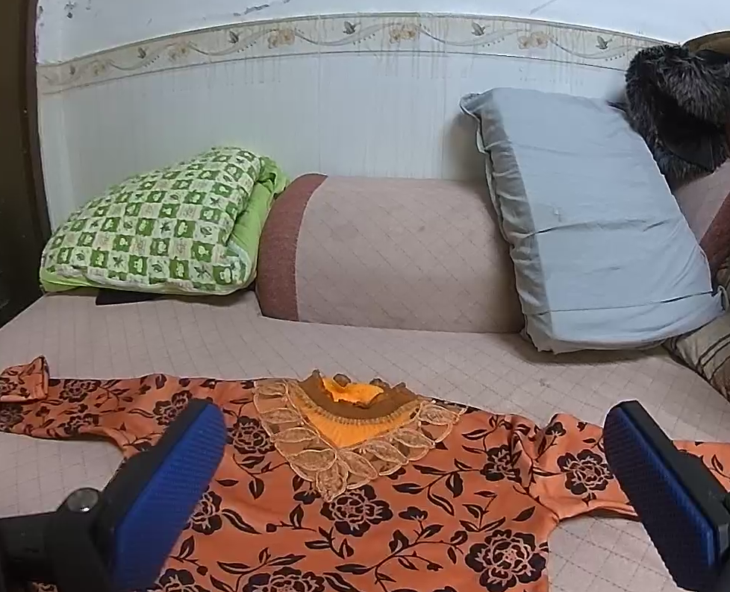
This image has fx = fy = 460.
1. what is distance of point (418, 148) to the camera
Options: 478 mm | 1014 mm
1014 mm
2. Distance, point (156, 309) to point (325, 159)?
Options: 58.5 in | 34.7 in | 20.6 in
20.6 in
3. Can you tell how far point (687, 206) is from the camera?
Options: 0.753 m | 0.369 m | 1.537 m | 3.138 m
0.753 m
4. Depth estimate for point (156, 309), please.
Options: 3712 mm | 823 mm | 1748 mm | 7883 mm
823 mm
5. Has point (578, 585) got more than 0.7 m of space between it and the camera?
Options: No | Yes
No
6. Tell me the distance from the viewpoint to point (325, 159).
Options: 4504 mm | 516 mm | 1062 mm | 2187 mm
1062 mm
